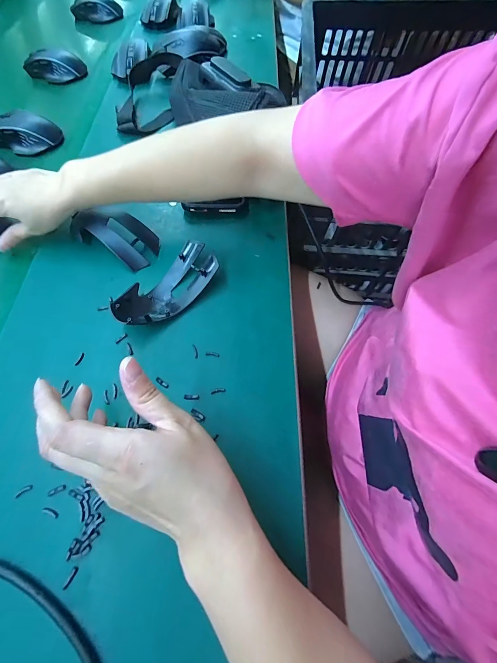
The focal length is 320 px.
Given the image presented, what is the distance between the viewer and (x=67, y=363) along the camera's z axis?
30.5cm

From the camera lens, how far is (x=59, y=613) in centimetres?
24.1

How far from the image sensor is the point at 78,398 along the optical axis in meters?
0.245

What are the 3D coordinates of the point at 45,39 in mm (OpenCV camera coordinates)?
(-683, -985, 876)

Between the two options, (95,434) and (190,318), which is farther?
(190,318)

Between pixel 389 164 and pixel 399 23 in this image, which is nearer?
pixel 389 164

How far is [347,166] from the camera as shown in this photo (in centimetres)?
22.0

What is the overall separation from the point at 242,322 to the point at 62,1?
1.336 metres

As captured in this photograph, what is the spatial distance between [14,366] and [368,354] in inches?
15.04

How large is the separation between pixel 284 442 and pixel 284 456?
0.011m

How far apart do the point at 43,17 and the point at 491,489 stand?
1.530 meters

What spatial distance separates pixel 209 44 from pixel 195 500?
653mm

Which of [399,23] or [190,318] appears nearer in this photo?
[190,318]

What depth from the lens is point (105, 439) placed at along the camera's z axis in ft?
0.604

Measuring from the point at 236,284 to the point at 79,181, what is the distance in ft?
0.622

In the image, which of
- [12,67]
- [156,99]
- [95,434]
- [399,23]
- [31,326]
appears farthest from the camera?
[12,67]

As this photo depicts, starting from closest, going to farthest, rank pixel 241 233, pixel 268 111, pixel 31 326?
1. pixel 268 111
2. pixel 31 326
3. pixel 241 233

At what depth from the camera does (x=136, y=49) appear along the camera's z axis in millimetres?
472

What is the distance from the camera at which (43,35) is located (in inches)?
34.41

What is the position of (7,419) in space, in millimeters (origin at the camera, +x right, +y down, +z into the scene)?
(-217, 77, 281)

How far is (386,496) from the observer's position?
331 millimetres

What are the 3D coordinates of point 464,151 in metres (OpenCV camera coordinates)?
(0.112, -0.096, 0.171)

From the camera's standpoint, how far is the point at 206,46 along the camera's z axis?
0.477 meters
